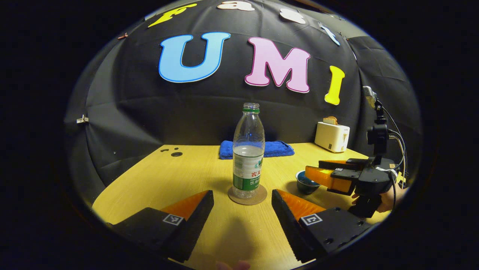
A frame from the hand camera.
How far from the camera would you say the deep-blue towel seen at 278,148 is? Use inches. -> 20.8 inches.
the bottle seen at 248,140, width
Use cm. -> 5.5 centimeters.
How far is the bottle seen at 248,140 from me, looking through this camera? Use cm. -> 20.0 centimeters.
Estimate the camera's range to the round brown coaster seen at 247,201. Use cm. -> 23.6 centimeters.
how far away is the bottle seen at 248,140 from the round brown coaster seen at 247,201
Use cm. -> 16.2 centimeters.
